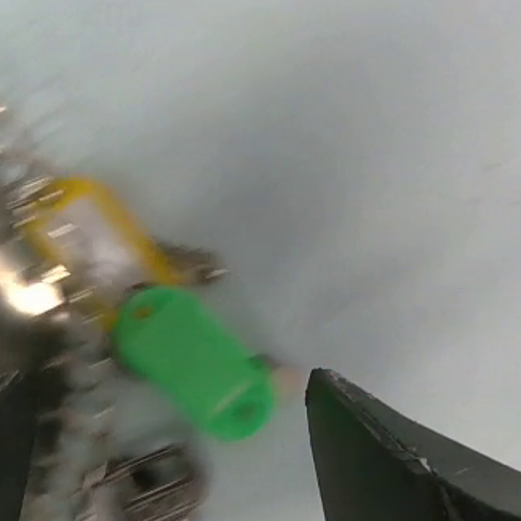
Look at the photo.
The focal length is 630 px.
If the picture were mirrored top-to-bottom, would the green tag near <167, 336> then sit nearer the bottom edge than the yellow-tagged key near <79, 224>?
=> No
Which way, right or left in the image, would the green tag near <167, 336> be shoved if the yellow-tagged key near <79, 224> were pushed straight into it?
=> Right
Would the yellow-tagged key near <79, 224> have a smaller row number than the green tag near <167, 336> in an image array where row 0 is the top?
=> Yes
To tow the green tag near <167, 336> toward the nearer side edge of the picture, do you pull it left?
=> Yes
